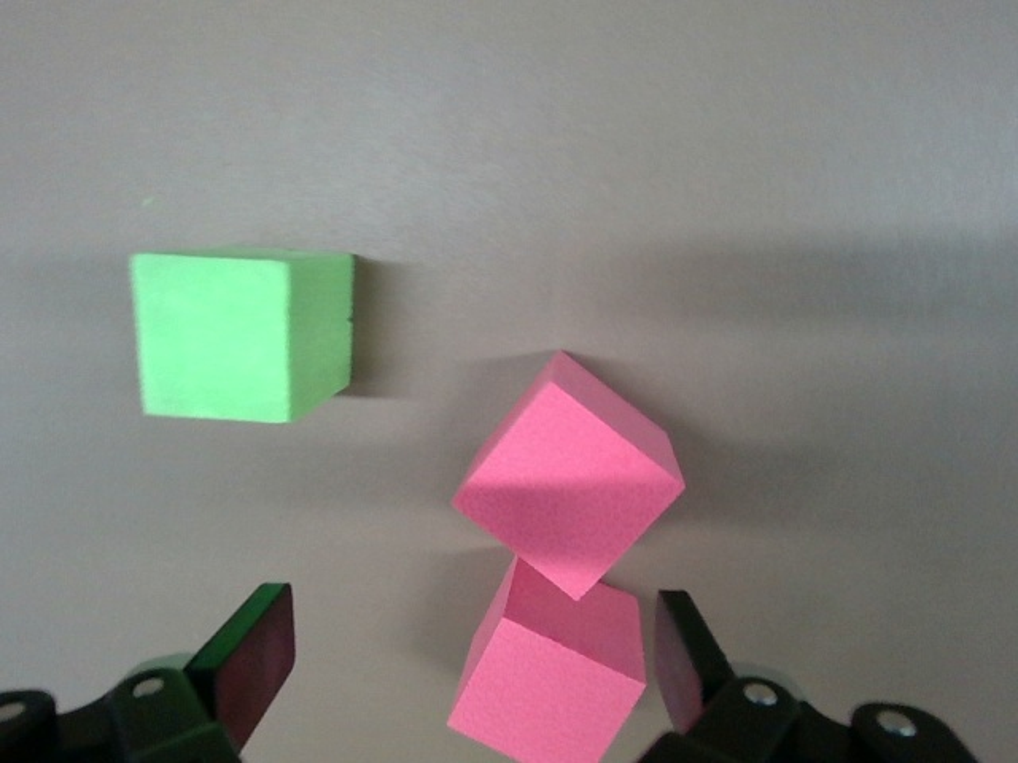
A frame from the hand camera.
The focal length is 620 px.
Please work out how wide the green cube is.

About 8.2 cm

Estimate depth: the green cube.

About 21.8 cm

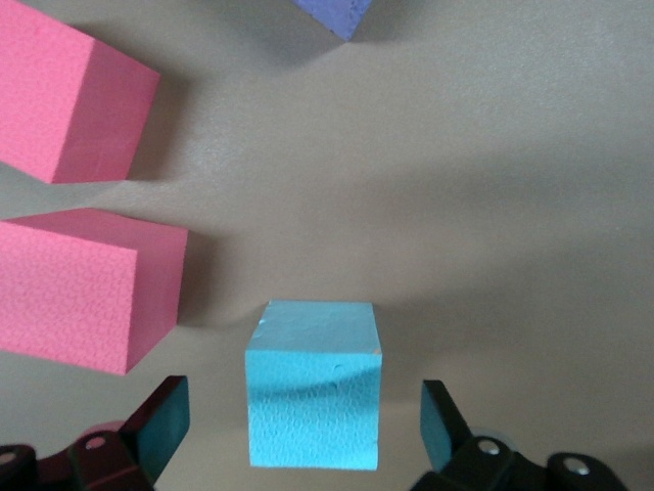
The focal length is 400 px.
Please work out how wide the light blue block is.

About 5.7 cm

Estimate depth: the light blue block.

About 17.0 cm

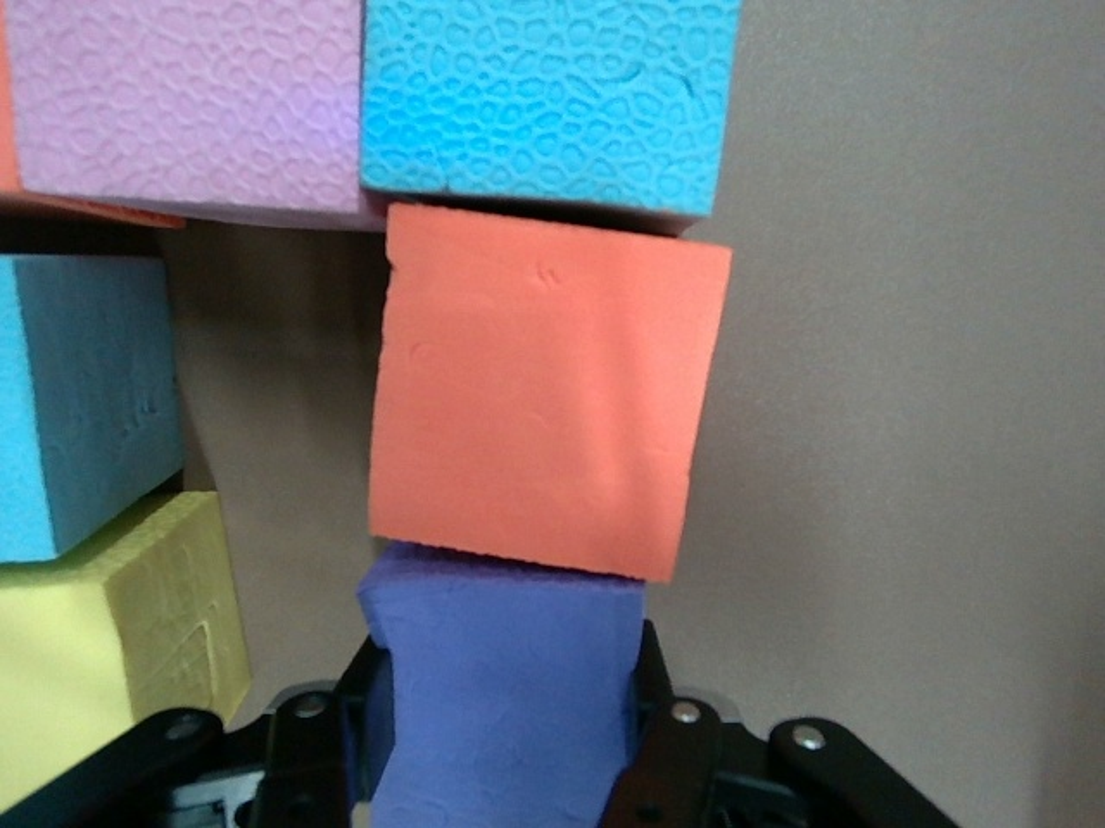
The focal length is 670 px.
Please work out how wide the orange block seen at column 544, row 406 is.

About 5.7 cm

Estimate depth: the yellow block seen at column 114, row 647.

About 13.6 cm

